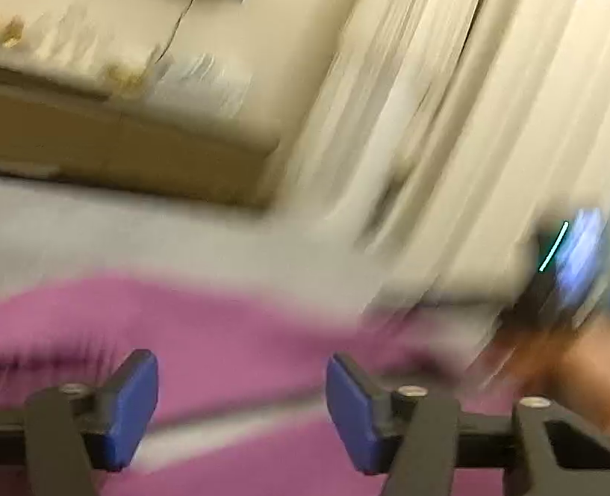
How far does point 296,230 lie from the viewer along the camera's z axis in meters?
0.885

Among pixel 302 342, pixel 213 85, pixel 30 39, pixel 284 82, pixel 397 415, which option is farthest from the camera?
pixel 284 82

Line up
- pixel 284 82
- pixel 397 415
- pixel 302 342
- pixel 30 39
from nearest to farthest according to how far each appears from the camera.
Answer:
pixel 397 415 → pixel 302 342 → pixel 30 39 → pixel 284 82

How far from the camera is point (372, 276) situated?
838mm

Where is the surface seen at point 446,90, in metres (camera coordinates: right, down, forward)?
(0.574, -0.624, 2.122)

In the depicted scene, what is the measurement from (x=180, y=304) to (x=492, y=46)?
1925mm

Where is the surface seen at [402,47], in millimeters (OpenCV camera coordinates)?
(374, -735, 1948)

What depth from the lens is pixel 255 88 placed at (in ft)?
7.229

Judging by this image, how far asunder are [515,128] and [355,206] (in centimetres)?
70.1

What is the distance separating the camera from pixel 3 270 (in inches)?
16.98

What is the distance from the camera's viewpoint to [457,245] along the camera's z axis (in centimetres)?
211.6

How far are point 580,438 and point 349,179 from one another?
2.055 meters

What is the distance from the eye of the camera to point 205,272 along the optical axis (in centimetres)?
60.7

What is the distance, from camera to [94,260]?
52.1 cm

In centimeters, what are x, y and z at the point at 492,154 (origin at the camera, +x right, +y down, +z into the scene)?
(71.4, -34.8, 200.7)

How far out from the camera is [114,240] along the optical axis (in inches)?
22.89

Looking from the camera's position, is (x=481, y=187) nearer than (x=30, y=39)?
No

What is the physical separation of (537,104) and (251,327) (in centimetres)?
169.9

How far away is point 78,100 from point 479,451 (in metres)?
1.560

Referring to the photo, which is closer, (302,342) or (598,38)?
(302,342)

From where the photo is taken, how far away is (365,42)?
198.9 centimetres

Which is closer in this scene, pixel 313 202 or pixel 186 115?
pixel 186 115

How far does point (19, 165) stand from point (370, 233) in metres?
1.453
